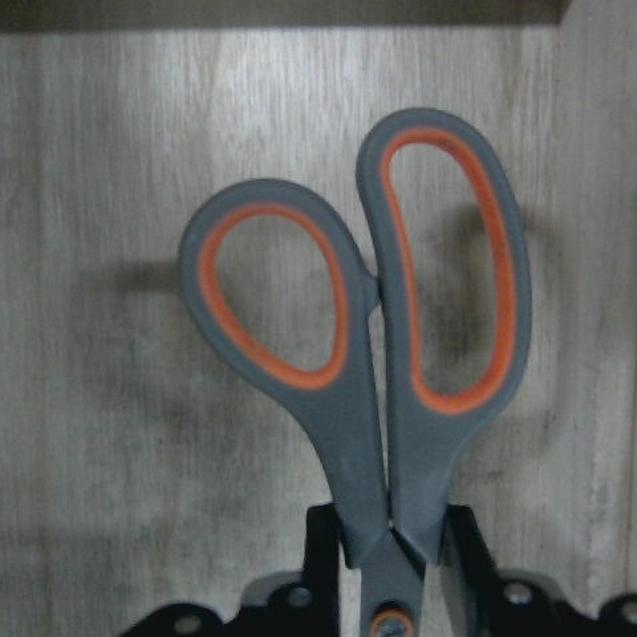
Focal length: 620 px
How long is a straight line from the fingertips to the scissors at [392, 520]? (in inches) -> 0.9 inches
